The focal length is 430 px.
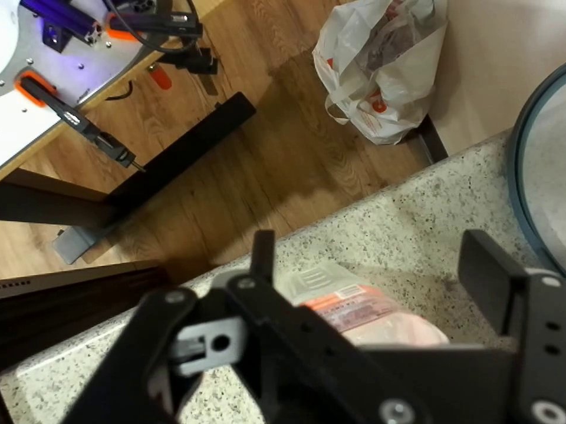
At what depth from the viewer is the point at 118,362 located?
0.09m

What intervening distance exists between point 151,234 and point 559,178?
3.567 ft

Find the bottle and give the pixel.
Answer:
[349, 309]

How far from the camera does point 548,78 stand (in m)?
0.47

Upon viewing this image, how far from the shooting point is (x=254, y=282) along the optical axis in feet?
0.38

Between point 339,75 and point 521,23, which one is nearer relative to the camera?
point 521,23

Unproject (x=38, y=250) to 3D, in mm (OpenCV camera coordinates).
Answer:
(-715, 113, 1282)

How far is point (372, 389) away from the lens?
74 millimetres

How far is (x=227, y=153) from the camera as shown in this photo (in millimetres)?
1316

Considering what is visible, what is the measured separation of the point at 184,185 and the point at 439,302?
987 millimetres

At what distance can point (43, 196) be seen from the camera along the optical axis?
0.77m

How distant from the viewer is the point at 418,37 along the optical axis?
3.119ft

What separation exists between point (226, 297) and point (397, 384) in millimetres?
53

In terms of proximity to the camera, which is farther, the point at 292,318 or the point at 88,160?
the point at 88,160

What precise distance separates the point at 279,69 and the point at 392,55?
0.45 metres

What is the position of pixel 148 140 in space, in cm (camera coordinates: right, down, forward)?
(-40.0, -21.4, 130.2)

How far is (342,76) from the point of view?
41.75 inches

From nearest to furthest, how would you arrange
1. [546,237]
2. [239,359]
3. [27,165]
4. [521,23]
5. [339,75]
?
[239,359] < [546,237] < [521,23] < [339,75] < [27,165]
